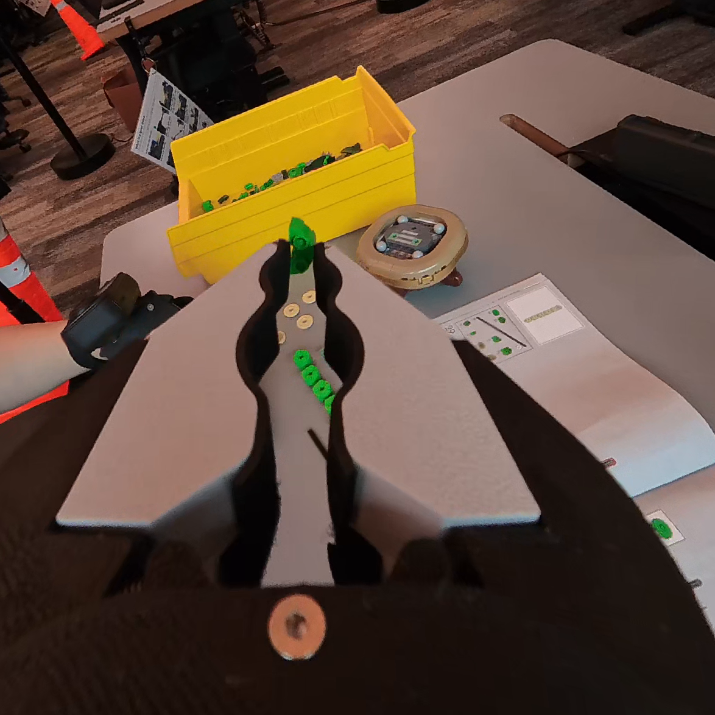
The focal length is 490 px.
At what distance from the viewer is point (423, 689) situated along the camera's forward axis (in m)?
0.05

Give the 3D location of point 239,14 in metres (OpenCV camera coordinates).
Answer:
(-0.931, -2.711, 3.399)

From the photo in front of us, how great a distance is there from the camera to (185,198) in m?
0.61

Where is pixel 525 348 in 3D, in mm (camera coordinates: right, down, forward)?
(135, -15, 425)

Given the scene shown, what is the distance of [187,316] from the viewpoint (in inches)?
3.87

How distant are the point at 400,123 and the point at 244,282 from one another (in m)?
0.47

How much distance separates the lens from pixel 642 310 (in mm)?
420

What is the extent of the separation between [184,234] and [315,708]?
0.51 m

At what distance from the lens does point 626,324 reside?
1.370 ft

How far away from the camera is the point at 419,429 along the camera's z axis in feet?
0.27

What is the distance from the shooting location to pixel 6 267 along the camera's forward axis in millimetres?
1163

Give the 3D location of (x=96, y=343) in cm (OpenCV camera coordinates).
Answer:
(-17.6, -1.2, 31.3)

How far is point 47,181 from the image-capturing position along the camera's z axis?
2.61 metres

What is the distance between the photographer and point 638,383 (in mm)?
374
